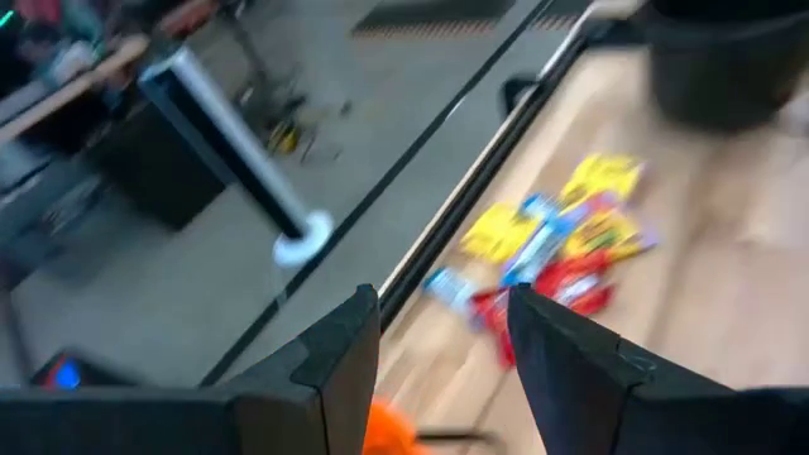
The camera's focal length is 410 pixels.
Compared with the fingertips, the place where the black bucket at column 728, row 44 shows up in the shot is higher.
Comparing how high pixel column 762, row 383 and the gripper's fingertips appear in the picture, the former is lower.
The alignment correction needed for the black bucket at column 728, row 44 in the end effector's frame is 28.4 cm right and 9.0 cm up.
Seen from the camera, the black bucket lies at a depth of 37.3 cm.
